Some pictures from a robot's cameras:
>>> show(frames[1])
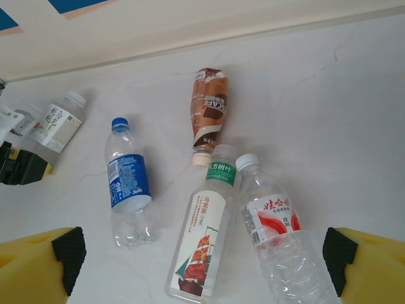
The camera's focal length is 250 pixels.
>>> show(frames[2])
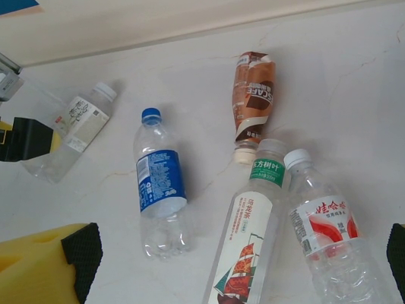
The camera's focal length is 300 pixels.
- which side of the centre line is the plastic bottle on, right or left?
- right
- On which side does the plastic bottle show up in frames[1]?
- left
